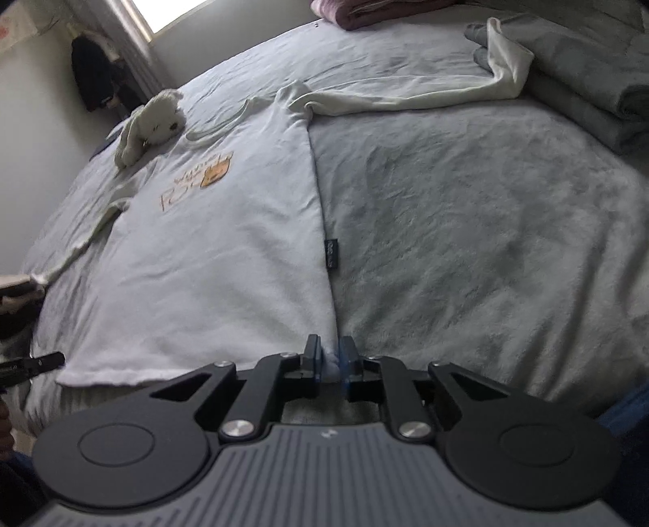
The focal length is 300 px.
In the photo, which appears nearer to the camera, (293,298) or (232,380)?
(232,380)

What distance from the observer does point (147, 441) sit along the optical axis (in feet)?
0.155

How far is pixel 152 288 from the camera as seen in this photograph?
0.888 ft

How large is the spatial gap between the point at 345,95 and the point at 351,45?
1.210 feet

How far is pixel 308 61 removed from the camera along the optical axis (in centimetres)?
57.8

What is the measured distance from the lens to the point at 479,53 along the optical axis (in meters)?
0.295

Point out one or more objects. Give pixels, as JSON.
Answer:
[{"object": "folded grey blanket", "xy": [587, 73]}]

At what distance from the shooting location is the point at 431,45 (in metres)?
0.414

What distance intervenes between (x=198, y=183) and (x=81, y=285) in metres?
0.263

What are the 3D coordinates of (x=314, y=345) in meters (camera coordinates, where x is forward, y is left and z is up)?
(0.123, 0.005, -0.032)

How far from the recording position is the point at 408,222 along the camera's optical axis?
8.07 inches

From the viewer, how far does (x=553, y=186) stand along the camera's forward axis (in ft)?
0.561

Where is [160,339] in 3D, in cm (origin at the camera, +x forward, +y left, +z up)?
(22.4, 14.1, -6.0)

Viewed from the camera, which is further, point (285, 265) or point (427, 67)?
point (427, 67)

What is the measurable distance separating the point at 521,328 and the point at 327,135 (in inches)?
10.90

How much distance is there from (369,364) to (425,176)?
0.176 meters

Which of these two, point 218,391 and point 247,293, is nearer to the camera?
point 218,391

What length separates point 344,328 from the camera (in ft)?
0.585
